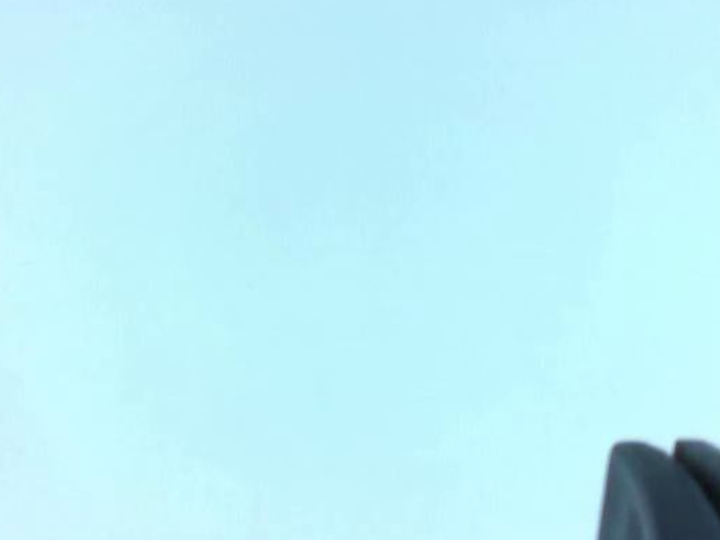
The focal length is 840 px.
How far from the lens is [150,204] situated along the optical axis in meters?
0.396

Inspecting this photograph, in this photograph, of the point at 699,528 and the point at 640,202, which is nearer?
the point at 699,528

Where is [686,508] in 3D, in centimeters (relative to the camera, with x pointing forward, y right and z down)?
(9.5, 3.6, 2.7)

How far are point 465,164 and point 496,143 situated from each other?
0.054ft

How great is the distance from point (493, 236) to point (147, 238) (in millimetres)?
162

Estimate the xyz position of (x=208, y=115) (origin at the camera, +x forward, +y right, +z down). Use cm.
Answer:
(39.5, -7.2, -7.3)

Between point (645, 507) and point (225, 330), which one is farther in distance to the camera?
point (225, 330)

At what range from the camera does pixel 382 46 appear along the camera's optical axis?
38.9cm

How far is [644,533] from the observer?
98 millimetres

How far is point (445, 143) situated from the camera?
38.6 centimetres

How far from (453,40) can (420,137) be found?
1.82 inches

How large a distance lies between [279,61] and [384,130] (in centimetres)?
5.9

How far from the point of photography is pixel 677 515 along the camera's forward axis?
9.4 centimetres

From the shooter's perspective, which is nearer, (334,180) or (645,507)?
(645,507)

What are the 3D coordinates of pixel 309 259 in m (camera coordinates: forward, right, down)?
(0.389, -0.023, -0.005)

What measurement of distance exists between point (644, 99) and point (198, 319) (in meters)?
0.225

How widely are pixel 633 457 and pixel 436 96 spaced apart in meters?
0.295

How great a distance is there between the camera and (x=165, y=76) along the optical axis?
15.64 inches

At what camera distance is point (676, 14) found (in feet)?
1.244

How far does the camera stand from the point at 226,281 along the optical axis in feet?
1.284

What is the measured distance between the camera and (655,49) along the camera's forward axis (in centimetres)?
38.0
